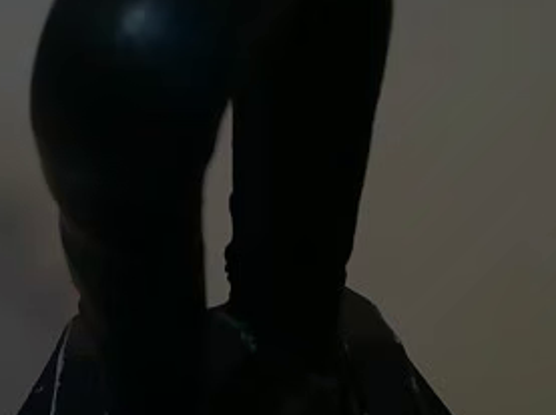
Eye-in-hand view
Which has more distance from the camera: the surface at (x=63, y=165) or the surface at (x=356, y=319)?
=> The surface at (x=356, y=319).
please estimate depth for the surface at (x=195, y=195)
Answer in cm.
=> 5.9 centimeters.
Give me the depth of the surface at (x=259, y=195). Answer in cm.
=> 6.6 centimeters.
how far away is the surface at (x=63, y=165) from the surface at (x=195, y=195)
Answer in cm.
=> 1.0 centimeters.
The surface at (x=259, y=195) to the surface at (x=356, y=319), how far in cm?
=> 2.7 centimeters.
